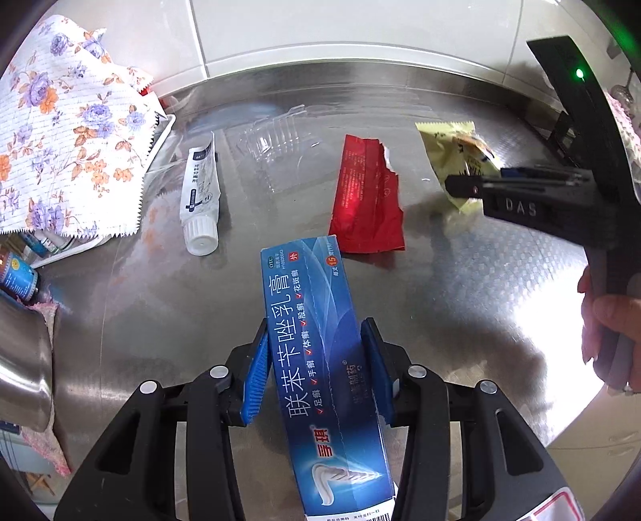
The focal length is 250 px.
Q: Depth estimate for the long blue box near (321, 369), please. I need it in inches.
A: 3.6 inches
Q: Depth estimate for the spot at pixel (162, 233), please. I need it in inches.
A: 7.4 inches
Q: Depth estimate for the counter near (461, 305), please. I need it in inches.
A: 5.7 inches
